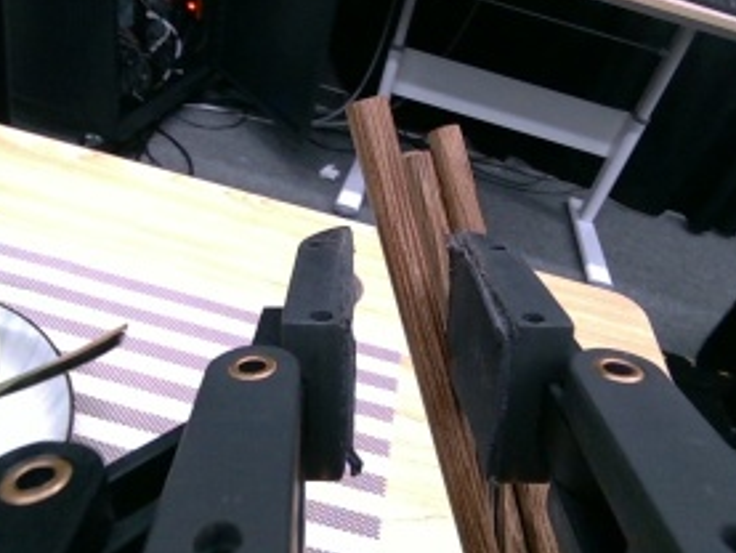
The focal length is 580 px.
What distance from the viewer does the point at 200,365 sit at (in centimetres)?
32.6

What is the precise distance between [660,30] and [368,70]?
87.4 cm

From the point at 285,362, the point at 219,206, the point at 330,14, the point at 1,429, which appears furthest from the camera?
the point at 330,14

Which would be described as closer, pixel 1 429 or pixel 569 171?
pixel 1 429

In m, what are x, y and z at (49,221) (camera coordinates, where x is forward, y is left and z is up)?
(0.386, 0.218, 0.037)

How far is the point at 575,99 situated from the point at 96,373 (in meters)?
1.674

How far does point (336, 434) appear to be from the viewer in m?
0.079

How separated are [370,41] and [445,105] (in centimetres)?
35.8

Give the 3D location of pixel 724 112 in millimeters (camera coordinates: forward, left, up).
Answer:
(1823, -1122, 516)

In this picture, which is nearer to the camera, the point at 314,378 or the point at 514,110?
the point at 314,378

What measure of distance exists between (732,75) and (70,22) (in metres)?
1.865

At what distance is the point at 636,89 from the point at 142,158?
1.483 metres

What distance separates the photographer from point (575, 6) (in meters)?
1.621

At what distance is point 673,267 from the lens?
5.968 ft

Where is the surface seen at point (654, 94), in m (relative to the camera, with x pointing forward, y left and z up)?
(1.602, -0.797, 0.506)

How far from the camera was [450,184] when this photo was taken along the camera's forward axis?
109mm

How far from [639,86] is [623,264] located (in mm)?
546

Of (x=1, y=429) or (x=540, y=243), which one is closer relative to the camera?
(x=1, y=429)

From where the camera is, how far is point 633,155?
195.7 cm

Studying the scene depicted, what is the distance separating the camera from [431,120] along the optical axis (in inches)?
83.15

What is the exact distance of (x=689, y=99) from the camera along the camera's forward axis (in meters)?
1.820

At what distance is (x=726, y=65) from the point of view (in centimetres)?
174.5

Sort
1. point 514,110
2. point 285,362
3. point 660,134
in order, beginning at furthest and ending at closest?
point 660,134
point 514,110
point 285,362
